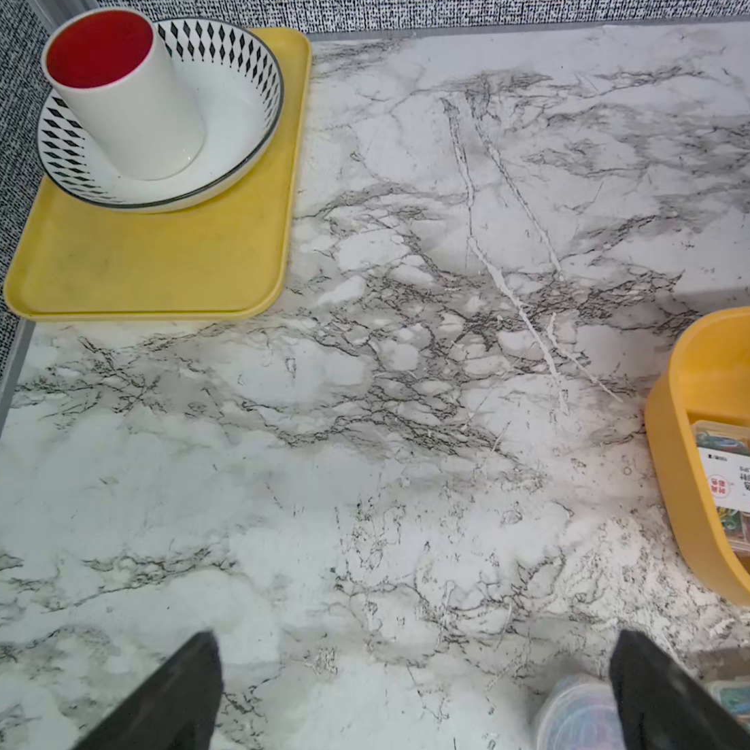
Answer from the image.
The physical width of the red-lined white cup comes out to 3.1 inches.
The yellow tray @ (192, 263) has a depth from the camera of 14.2 inches.
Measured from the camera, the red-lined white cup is 13.2 inches away.
